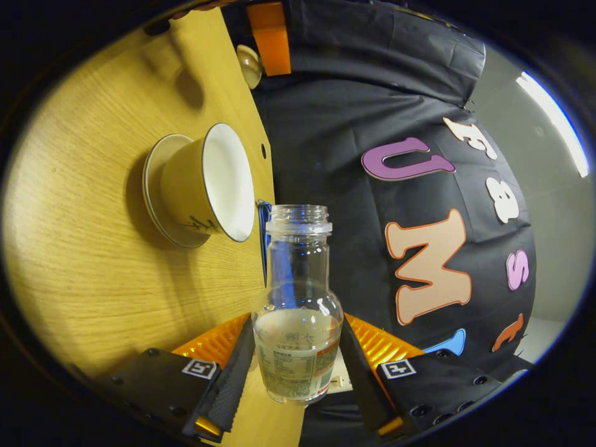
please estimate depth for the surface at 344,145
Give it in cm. 76.3
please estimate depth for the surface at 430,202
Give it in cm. 60.4
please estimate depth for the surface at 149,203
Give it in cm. 9.8
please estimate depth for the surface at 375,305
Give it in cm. 52.2
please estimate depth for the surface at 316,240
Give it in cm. 10.8
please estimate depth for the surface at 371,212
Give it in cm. 63.3
